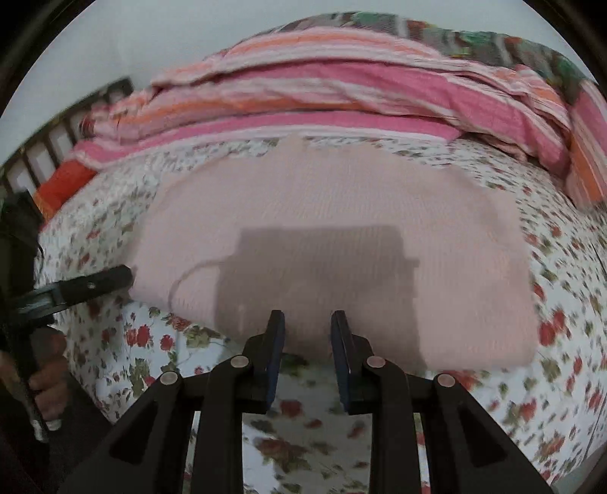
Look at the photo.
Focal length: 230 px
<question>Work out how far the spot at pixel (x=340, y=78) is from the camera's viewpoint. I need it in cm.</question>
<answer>About 34.4 cm</answer>
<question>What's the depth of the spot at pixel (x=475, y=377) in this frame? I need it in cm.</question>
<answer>About 10.5 cm</answer>
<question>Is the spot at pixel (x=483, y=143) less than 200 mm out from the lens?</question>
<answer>No</answer>
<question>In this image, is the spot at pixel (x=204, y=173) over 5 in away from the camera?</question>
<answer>Yes</answer>
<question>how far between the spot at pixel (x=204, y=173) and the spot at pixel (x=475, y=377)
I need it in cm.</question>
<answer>About 30.2 cm</answer>
